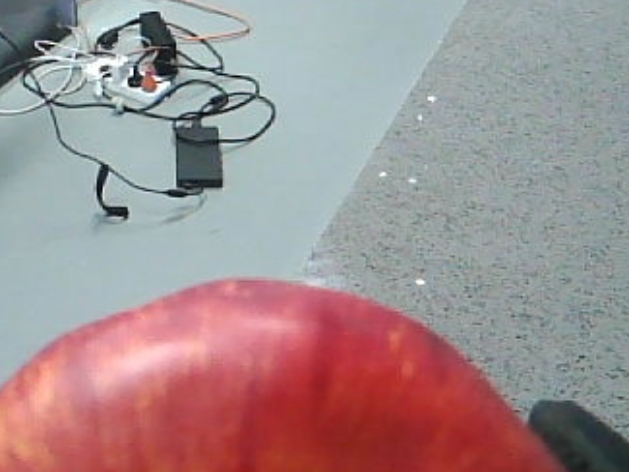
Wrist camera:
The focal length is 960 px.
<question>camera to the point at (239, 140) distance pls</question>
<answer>About 221.7 centimetres.</answer>
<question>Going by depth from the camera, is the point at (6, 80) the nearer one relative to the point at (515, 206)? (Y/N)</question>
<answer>N.</answer>
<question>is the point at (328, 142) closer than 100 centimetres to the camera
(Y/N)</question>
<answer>N.</answer>
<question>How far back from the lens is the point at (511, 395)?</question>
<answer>About 55.8 centimetres.</answer>
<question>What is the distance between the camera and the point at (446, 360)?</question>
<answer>About 10.0 centimetres.</answer>
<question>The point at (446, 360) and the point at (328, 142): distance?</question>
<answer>About 214.8 centimetres.</answer>
